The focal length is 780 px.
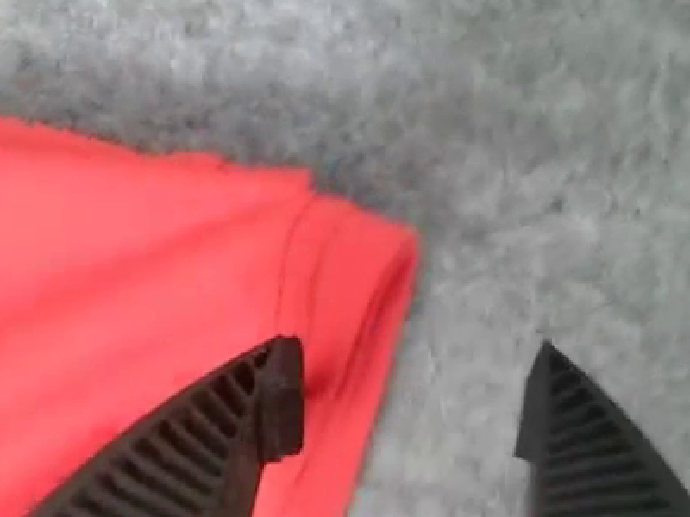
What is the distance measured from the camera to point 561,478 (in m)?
0.097

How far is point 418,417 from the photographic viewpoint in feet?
0.625

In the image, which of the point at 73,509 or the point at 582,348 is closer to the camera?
the point at 73,509

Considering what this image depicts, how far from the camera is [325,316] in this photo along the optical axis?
165mm

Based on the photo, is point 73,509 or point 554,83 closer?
point 73,509

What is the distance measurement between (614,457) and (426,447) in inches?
3.72

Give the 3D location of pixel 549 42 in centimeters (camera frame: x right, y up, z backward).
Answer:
(4.4, 4.7, -16.8)

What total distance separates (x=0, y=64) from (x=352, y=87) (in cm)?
7.8

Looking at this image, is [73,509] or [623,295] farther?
[623,295]

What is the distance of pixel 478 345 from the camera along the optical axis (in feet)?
0.608

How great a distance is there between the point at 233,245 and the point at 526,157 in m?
0.068

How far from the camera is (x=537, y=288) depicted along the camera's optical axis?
0.595 ft

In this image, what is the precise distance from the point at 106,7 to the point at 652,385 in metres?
0.151

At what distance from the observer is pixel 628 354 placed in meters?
0.185

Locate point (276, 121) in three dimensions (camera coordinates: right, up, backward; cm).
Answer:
(-1.5, 3.1, -17.3)

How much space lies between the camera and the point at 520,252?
179 mm

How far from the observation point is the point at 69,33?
0.168 m

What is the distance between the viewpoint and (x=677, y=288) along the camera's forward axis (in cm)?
18.1

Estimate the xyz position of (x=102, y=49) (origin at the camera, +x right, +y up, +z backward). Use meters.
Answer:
(-0.053, 0.046, -0.169)

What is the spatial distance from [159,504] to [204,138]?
0.326ft
